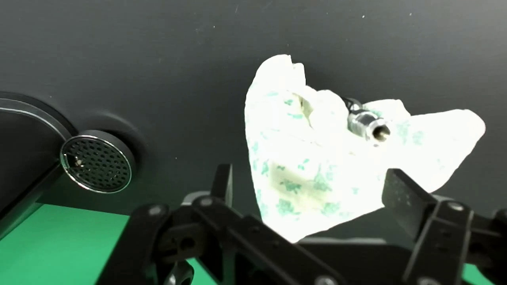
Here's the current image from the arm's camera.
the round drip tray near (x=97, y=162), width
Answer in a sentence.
From the image, the width of the round drip tray near (x=97, y=162) is estimated at 8.9 centimeters.
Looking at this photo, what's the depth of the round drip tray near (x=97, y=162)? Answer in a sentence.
From where the picture was taken, the round drip tray near (x=97, y=162) is about 36.5 centimeters away.
